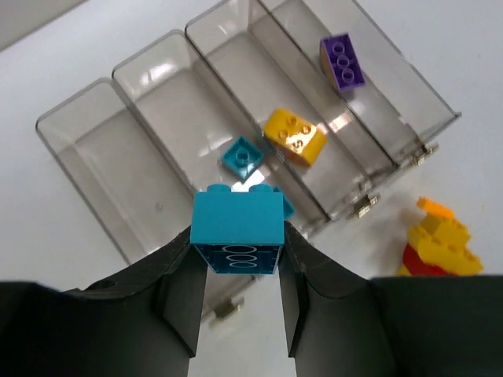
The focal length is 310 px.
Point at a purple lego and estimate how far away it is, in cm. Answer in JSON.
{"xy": [339, 62], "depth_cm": 33.1}
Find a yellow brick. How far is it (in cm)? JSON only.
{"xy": [458, 261], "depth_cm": 27.4}
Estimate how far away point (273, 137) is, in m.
0.293
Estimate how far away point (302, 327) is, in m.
0.076
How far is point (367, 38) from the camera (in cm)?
35.7
